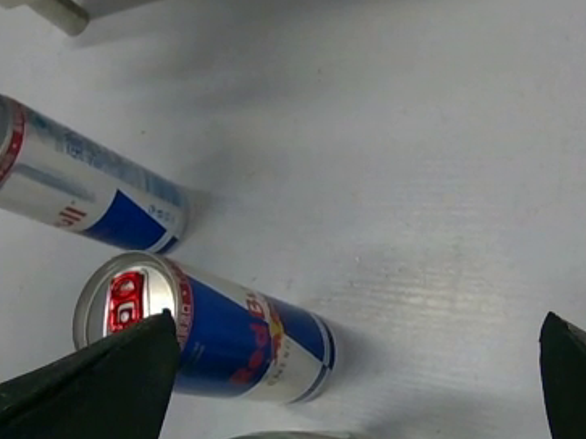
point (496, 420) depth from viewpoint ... 29 centimeters
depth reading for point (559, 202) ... 31 centimeters
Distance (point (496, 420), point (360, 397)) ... 7 centimeters
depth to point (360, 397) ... 33 centimeters
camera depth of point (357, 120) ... 38 centimeters
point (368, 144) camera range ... 37 centimeters
